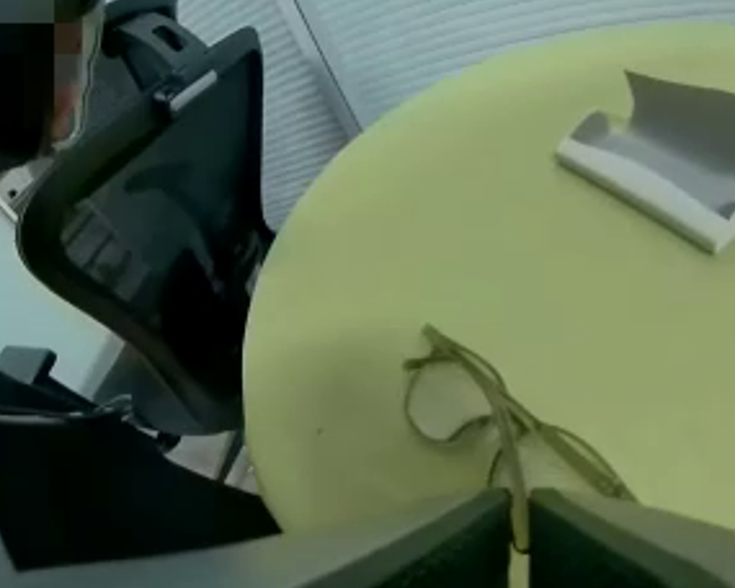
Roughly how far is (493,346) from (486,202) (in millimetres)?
139

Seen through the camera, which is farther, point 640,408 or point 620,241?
point 620,241

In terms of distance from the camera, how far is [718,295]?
0.150 meters

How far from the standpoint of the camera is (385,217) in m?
0.352

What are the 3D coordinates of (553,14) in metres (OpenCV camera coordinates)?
(0.273, -0.478, 0.517)

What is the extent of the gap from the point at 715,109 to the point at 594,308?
0.172m

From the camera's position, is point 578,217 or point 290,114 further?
point 290,114

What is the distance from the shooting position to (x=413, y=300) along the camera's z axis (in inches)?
10.53

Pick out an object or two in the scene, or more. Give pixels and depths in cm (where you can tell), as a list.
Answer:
- glasses (478, 408)
- case (689, 156): 21.5 cm

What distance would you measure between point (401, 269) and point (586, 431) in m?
0.181

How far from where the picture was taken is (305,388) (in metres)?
0.268

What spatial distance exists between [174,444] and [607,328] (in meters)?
0.977

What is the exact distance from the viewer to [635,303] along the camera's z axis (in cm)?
17.7

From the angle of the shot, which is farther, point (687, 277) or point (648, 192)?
point (648, 192)

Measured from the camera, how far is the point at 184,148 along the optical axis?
0.578m

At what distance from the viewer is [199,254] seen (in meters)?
0.718

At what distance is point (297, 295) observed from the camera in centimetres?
34.0

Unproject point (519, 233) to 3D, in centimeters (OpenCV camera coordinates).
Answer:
(10.5, -4.4, 25.8)
